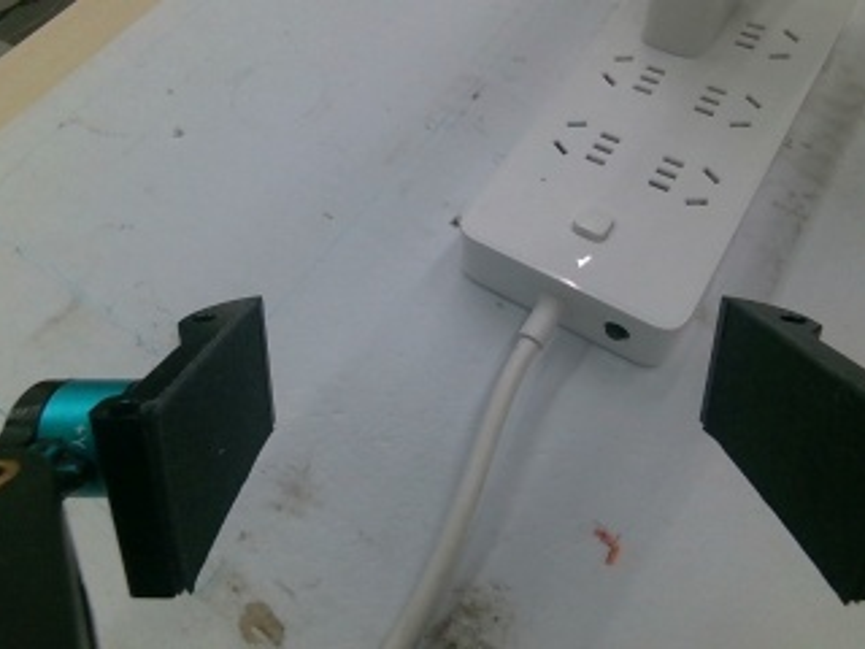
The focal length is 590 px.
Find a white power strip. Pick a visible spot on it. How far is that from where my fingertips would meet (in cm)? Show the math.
Where the fingertips would meet: pixel (488, 358), depth: about 11.2 cm
White power strip: pixel (604, 217), depth: about 20.5 cm
Forward = object depth - fingertip depth = 20.5 - 11.2 = 9.3 cm
Right of the fingertips: about 4.9 cm
Down from the fingertips: about -4.4 cm
Straight-line distance = sqrt(forward^2 + right^2 + down^2) = sqrt(9.3^2 + 4.9^2 + (-4.4)^2) = 11.4 cm
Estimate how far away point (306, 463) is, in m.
0.204
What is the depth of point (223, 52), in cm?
32.3
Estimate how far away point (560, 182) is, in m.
0.218
